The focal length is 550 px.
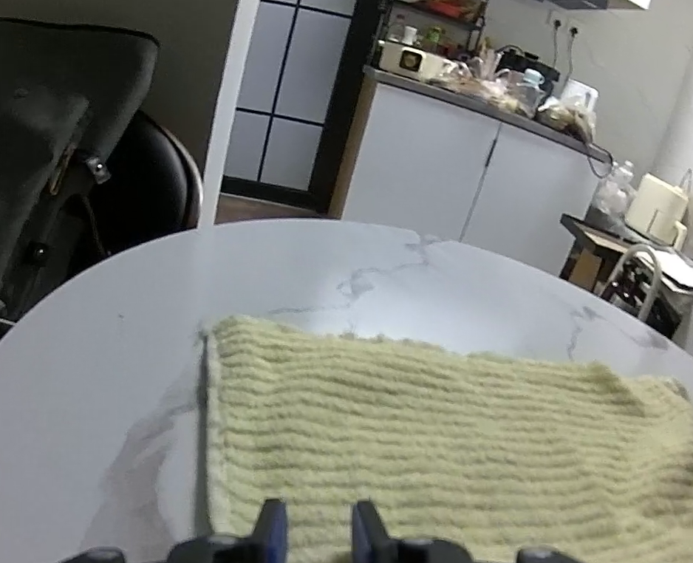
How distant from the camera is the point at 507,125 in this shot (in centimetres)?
196.7

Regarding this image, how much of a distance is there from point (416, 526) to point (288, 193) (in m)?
2.517

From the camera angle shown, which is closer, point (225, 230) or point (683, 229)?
point (225, 230)

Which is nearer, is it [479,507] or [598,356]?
[479,507]

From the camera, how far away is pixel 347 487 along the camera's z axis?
17.5 centimetres

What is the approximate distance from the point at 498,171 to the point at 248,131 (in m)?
1.158

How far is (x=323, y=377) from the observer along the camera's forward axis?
0.235m

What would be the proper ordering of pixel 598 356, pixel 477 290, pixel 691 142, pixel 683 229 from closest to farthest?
pixel 598 356 < pixel 477 290 < pixel 683 229 < pixel 691 142

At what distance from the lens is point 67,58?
57.4cm

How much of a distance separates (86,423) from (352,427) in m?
0.104

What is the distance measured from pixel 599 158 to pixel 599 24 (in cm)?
83.6

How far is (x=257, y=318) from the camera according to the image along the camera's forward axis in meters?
0.284

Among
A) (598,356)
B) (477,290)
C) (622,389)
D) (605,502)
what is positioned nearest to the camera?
(605,502)

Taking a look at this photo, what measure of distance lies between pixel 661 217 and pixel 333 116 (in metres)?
1.486

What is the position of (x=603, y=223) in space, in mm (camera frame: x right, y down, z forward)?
(1111, -292, 2197)

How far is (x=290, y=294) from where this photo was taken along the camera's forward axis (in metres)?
0.317

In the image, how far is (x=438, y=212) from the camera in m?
2.120

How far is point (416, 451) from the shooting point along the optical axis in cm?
20.7

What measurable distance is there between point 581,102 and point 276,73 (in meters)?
1.329

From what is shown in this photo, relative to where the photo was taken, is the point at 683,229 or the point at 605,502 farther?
the point at 683,229

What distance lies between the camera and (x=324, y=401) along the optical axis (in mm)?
221

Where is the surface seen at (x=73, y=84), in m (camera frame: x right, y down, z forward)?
(-0.315, -0.250, 0.567)

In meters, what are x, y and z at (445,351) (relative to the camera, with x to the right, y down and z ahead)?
(0.053, 0.036, 0.287)
